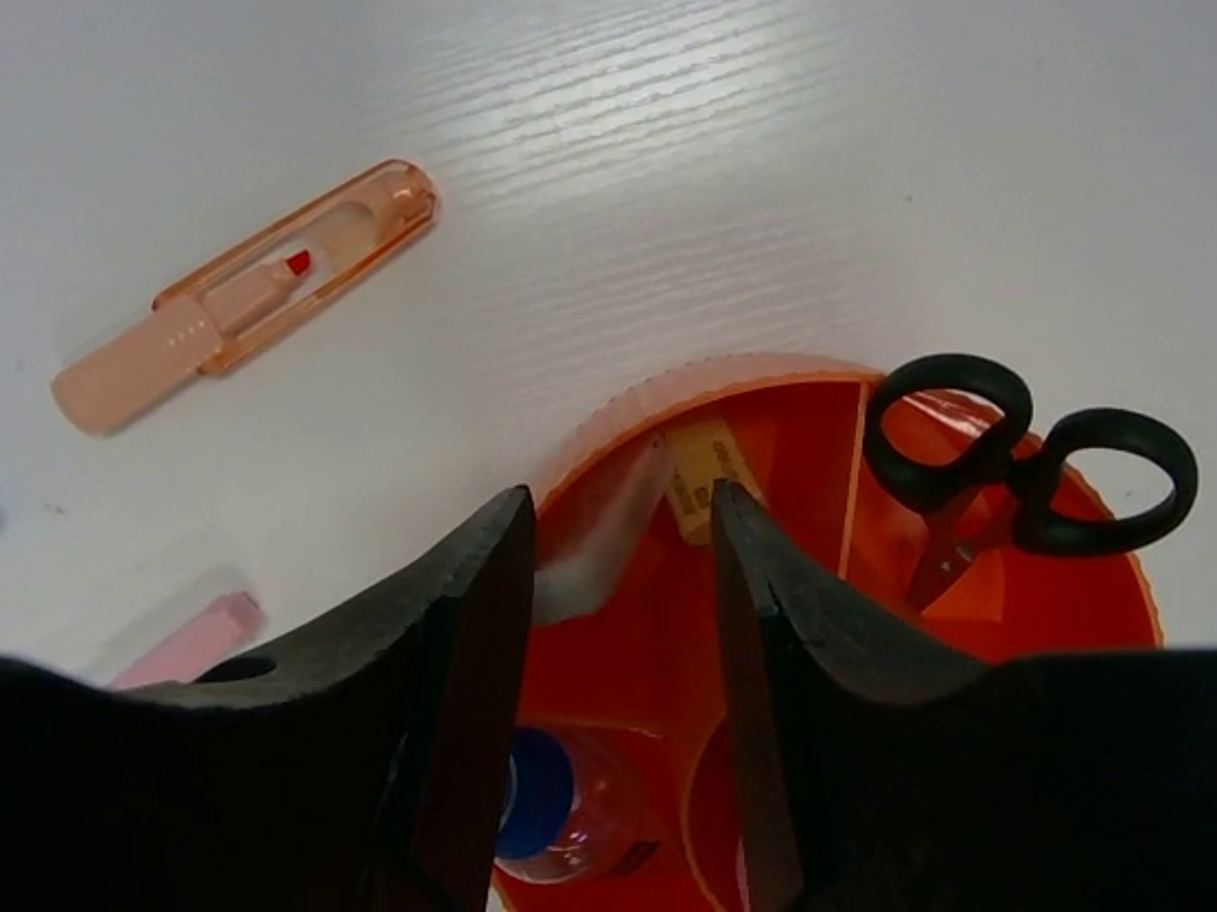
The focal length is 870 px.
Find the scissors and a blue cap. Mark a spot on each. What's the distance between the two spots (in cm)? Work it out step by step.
Scissors: at (937, 490), depth ≈ 16.6 cm
Blue cap: at (539, 801), depth ≈ 15.3 cm
Difference in the image plane ≈ 9.2 cm
Depth difference = 16.6 - 15.3 = 1.3 cm
Distance = √(difference in the image plane² + depth difference²) = √(9.2² + 1.3²) = 9.3 cm
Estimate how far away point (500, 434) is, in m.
0.255
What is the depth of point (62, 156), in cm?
23.6
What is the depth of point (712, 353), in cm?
25.7
